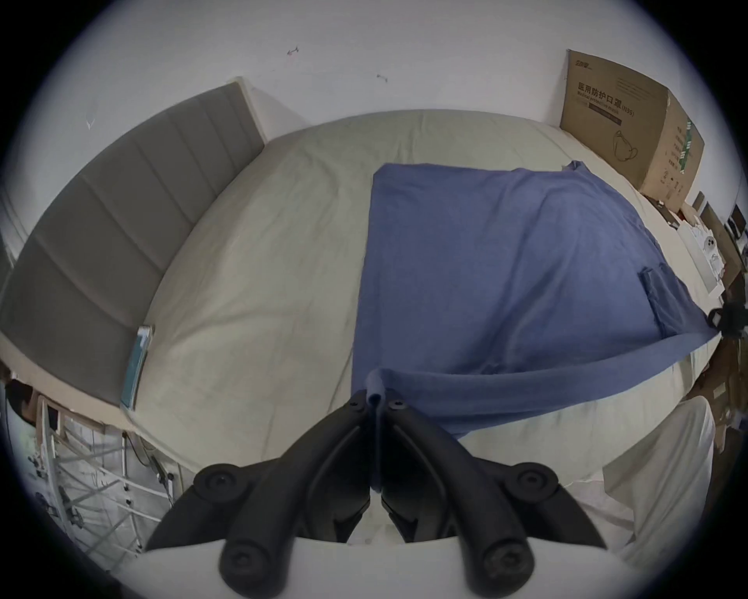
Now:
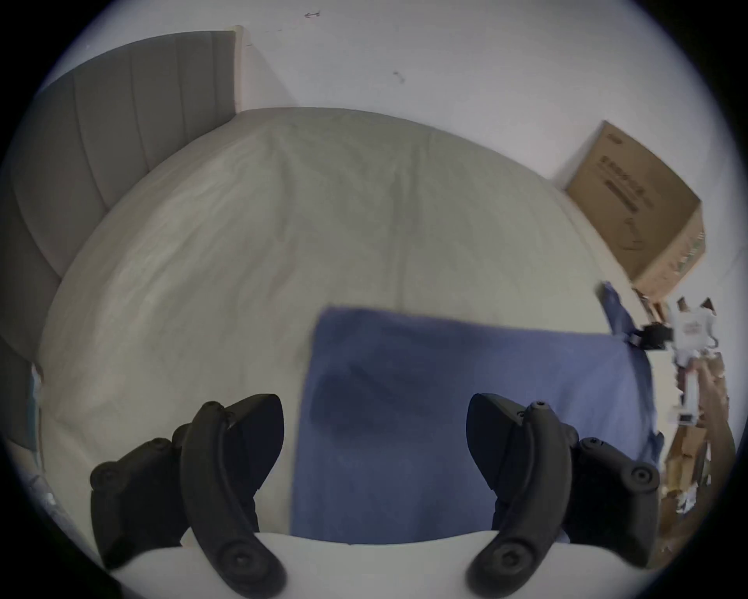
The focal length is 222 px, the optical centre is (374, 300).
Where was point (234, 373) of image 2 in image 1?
[327, 249]
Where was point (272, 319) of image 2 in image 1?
[343, 226]
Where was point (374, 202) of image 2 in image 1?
[386, 169]
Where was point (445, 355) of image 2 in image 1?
[439, 222]
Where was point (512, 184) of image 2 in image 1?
[495, 132]
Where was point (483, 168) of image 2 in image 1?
[467, 128]
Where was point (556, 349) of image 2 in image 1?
[529, 217]
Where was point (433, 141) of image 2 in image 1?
[424, 120]
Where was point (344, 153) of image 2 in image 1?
[360, 148]
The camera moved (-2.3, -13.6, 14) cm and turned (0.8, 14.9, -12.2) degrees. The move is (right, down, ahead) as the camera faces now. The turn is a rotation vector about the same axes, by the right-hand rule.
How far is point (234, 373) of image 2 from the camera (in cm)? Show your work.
Same point in image 1: (327, 249)
Lens distortion: too large to triangulate
Depth ≈ 13.1 cm
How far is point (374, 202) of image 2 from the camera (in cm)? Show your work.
Same point in image 1: (386, 169)
Lens distortion: too large to triangulate
Depth ≈ 26.1 cm
